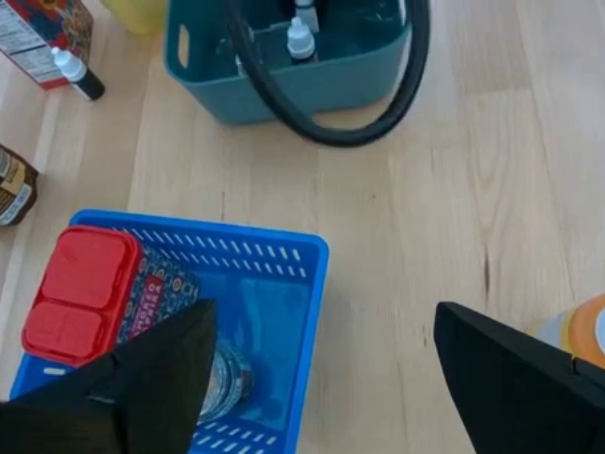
1. Actual length of the red-lidded container seen at [75, 317], please. Give it in inches. Number only.
2.5
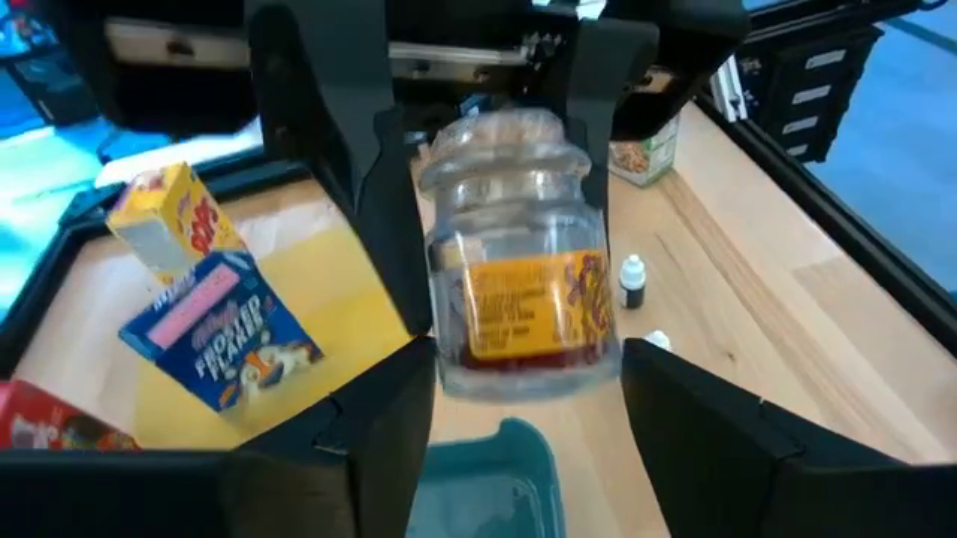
2. Actual length of the orange label seen at [536, 298], please. Give it in inches. Number only.
1.3
